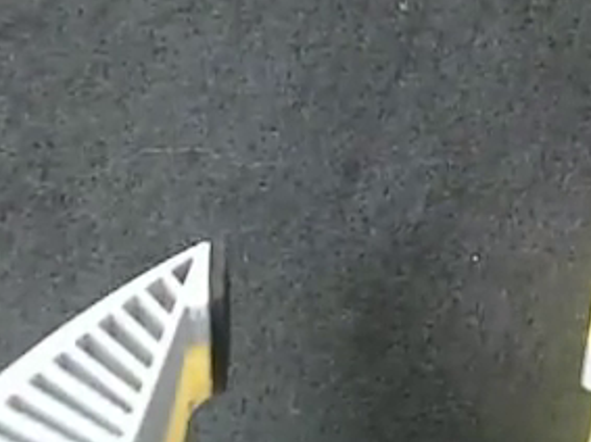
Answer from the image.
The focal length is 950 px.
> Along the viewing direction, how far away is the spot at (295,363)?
About 6.5 inches.
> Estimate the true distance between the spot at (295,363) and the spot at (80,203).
Looks like 1.9 inches.
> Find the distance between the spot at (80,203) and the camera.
6.7 inches from the camera.
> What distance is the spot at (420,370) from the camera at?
Approximately 6.5 inches.
